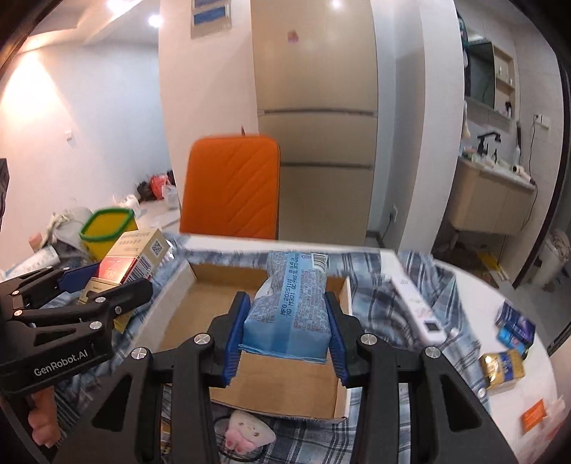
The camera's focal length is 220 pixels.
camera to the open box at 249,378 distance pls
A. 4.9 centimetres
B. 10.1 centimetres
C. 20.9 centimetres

C

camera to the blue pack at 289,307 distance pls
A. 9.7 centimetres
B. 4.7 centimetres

A

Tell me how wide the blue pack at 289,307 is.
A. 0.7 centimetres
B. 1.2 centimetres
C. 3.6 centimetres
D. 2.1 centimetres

C

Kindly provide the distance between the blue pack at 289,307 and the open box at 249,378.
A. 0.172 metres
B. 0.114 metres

A

